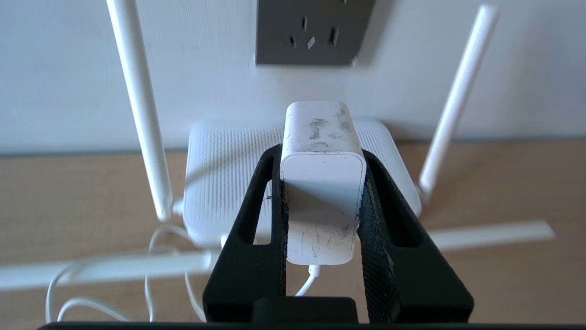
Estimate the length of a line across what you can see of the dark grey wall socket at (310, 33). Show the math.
Real span ≈ 9.2 cm
Opposite edges: (256, 33), (366, 33)
Apparent span = 366 - 256 = 110 px
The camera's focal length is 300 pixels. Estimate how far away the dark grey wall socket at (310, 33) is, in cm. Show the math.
Depth = focal length × real span / apparent span = 300 × 9.2 / 110 = 25.1 cm
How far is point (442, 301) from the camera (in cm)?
6.6
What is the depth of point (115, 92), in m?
0.263
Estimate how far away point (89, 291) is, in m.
0.229
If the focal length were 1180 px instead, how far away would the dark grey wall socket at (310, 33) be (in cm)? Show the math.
Depth = focal length × real span / apparent span = 1180 × 9.2 / 110 = 98.7 cm
